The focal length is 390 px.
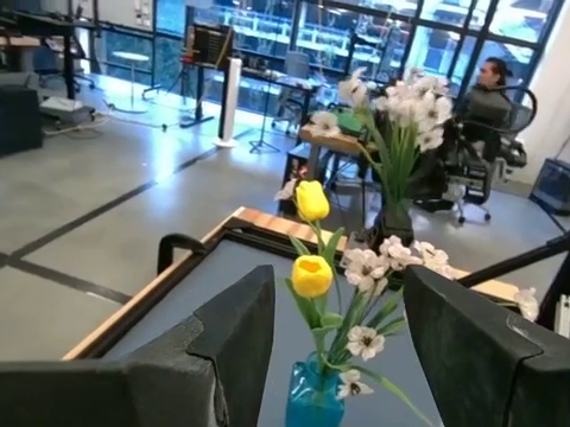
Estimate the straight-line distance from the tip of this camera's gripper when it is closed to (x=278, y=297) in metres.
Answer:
0.660

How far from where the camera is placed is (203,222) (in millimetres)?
2589

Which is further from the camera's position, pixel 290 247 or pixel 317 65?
pixel 317 65

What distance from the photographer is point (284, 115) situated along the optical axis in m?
4.610

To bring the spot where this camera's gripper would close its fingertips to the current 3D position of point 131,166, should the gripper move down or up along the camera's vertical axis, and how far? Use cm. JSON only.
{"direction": "up", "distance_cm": 39.8}

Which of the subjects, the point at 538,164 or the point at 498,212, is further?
the point at 538,164

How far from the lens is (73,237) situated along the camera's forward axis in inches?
85.93

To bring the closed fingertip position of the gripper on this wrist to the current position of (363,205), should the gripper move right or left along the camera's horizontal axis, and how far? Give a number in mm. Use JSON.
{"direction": "right", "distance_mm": 604}

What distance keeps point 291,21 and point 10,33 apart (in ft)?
8.891

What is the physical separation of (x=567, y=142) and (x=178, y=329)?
5.411m

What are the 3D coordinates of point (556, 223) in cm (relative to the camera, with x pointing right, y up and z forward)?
(289.9, -10.7, 392.9)

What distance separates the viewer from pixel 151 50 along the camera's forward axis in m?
4.697

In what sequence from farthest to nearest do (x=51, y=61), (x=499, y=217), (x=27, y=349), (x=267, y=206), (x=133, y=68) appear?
1. (x=133, y=68)
2. (x=51, y=61)
3. (x=499, y=217)
4. (x=267, y=206)
5. (x=27, y=349)

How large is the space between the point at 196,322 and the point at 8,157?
11.520ft

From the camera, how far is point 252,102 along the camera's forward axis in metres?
4.663

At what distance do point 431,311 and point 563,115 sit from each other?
17.436 ft

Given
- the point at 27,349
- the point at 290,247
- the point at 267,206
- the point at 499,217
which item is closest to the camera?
the point at 290,247

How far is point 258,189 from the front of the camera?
320.6 centimetres

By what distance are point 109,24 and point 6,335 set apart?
4249 millimetres

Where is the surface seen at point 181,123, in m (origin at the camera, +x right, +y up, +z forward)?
(-1.160, 1.007, 4.388)

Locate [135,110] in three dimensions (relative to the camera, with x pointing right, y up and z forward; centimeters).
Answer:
(-170.3, 117.9, 449.9)

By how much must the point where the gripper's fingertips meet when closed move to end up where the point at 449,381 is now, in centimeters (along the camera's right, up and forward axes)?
(1.9, -1.5, -3.1)

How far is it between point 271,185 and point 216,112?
1904 millimetres

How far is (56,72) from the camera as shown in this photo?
4.346 meters

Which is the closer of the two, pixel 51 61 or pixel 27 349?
pixel 27 349

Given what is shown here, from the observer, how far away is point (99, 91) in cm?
477.7

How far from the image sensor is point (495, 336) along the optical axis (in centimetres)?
6.3
